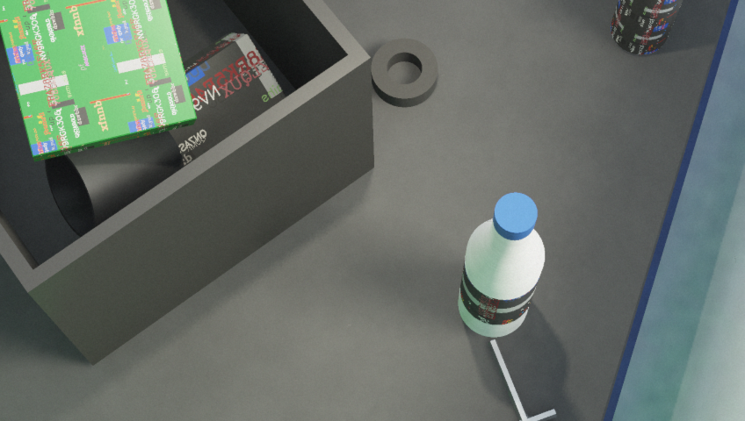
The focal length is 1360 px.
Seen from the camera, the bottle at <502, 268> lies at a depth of 1008mm.
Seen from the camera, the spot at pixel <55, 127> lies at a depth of 1012mm.
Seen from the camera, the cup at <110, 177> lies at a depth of 1050mm.
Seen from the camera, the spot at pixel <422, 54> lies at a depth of 1229mm.
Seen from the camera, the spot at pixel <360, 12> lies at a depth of 1266mm.
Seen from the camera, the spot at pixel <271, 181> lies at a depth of 1079mm.
